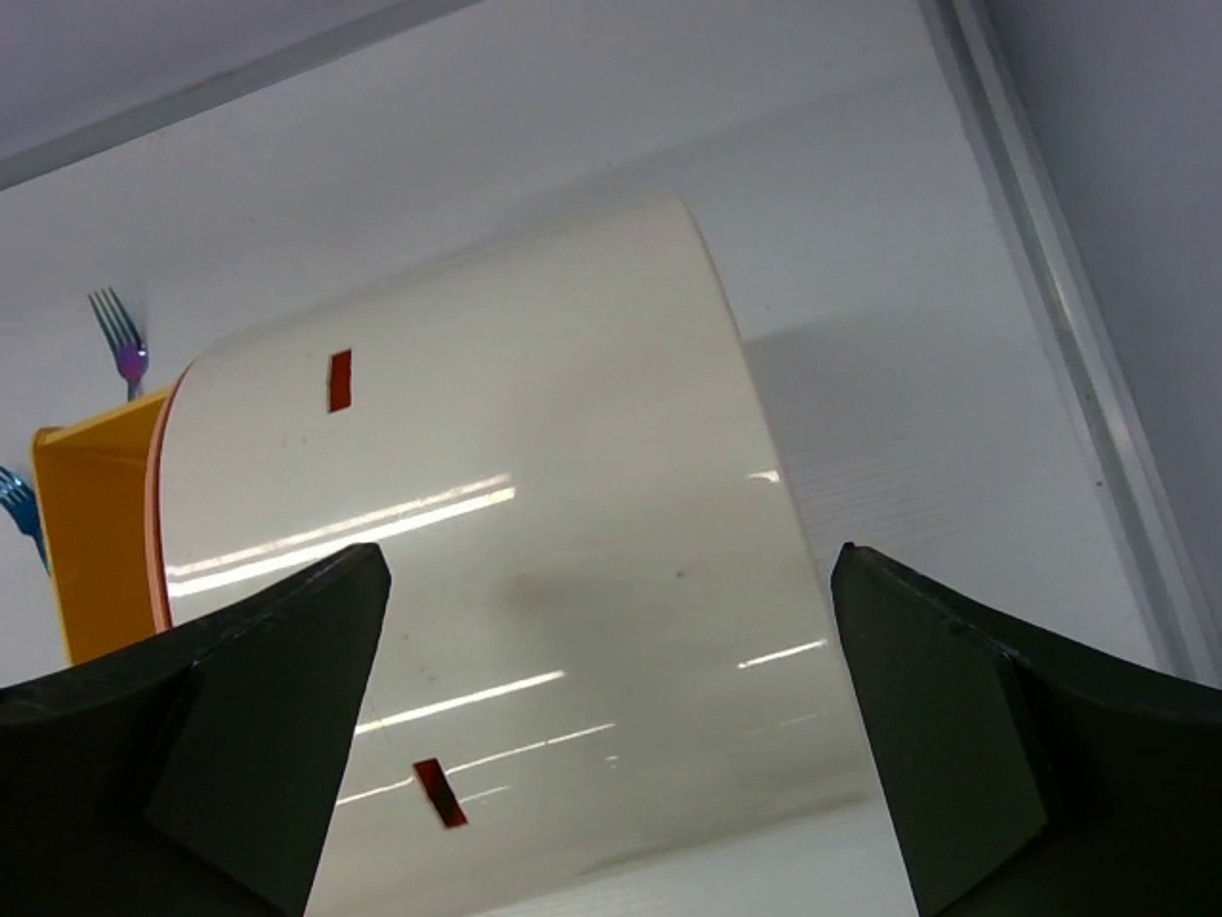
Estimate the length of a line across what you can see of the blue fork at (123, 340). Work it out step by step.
Physical size ≈ 7.0 cm
Opposite edges: (103, 290), (140, 382)
Apparent size = √((140 − 103)² + (382 − 290)²) = 99 px
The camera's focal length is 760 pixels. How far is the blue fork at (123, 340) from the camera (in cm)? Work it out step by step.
Depth = focal length × physical size / apparent size = 760 × 7.0 / 99 = 53.7 cm
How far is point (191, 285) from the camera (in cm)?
50.0
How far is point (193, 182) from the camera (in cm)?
50.8
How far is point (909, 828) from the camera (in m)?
0.11
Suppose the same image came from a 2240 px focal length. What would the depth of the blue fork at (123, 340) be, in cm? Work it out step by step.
Depth = focal length × physical size / apparent size = 2240 × 7.0 / 99 = 158.4 cm
